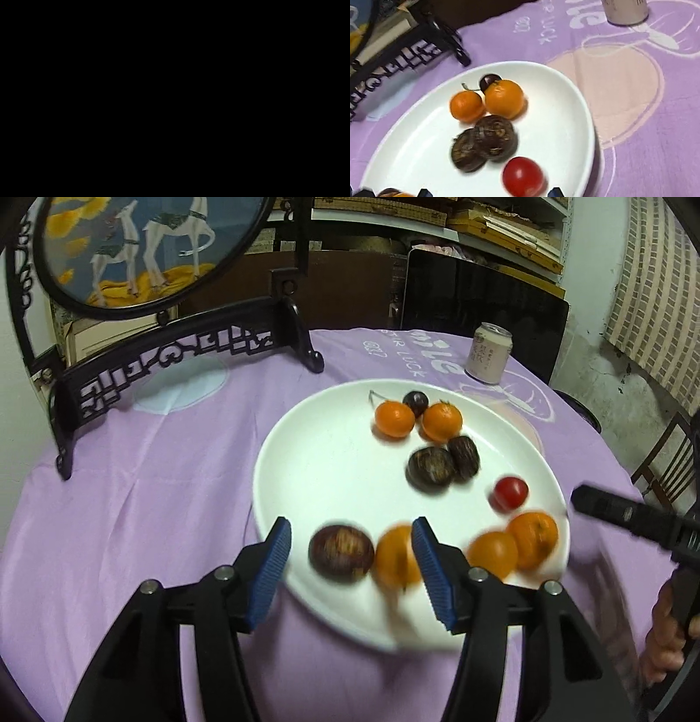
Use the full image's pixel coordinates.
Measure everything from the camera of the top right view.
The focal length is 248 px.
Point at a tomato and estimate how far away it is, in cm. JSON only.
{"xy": [522, 177], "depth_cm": 17.2}
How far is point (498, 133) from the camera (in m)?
0.21
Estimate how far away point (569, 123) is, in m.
0.20
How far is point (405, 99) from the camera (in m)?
0.45
